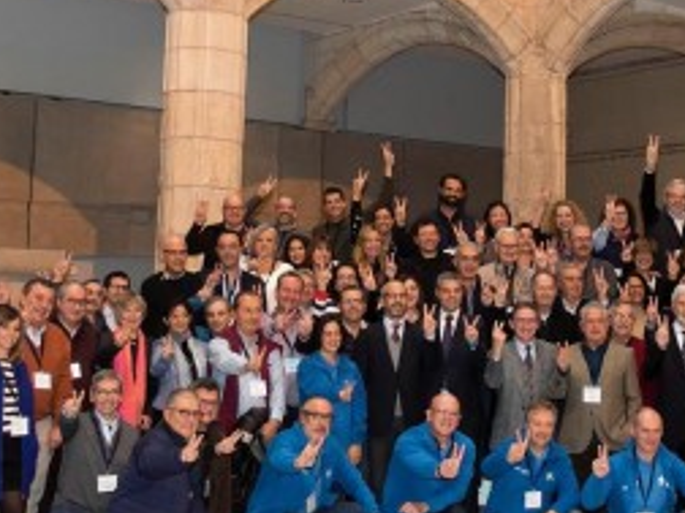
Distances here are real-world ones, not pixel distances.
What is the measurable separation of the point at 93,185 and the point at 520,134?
15.7 feet

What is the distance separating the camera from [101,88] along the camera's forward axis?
12690 millimetres

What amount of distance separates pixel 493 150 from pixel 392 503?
32.8 ft

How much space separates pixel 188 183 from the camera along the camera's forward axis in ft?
29.4

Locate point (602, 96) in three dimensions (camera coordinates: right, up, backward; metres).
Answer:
(3.61, 2.22, -14.93)

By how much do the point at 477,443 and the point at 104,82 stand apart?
7897 millimetres

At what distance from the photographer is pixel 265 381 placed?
239 inches

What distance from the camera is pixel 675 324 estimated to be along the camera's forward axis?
6162mm

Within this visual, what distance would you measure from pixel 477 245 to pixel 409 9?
6.13 metres

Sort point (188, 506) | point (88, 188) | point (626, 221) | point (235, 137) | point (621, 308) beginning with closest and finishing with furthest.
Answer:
point (188, 506) → point (621, 308) → point (626, 221) → point (235, 137) → point (88, 188)

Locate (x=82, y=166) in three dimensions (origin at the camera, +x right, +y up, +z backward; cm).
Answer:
(-283, 98, -1221)

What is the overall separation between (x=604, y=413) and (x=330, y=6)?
25.2 ft

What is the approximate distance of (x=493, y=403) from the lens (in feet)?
21.0

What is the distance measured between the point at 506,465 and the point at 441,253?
82.3 inches

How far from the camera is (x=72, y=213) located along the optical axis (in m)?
12.1

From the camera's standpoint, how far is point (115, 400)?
17.7 ft

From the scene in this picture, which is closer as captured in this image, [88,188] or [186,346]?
[186,346]

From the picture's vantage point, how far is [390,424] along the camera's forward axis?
6152mm

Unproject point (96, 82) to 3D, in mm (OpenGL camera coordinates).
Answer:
(-2781, 1973, -12665)

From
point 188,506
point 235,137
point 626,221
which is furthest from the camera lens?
point 235,137

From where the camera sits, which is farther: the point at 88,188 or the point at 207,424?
the point at 88,188

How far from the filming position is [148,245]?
12.7 m

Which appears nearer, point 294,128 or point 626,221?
point 626,221
